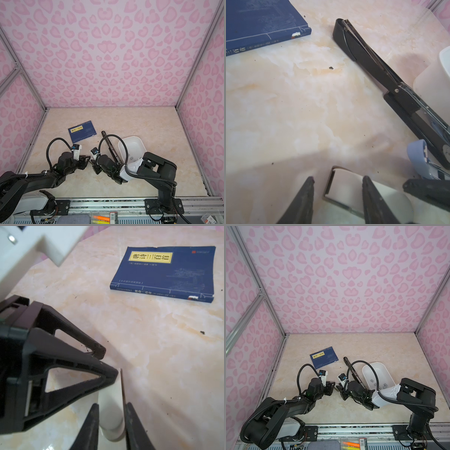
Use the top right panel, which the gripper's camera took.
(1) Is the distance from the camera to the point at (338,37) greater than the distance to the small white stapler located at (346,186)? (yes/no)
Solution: yes
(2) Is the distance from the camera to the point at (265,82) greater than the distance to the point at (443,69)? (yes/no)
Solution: no
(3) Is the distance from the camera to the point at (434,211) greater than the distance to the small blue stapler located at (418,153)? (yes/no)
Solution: yes
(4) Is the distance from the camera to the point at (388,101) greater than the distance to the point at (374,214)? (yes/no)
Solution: yes
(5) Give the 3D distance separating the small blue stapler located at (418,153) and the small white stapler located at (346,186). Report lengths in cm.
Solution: 8.7 centimetres
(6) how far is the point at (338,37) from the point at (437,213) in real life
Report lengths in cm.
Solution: 27.1 centimetres
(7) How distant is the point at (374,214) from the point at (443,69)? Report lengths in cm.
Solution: 21.5 centimetres
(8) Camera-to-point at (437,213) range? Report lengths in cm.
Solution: 15.9 centimetres
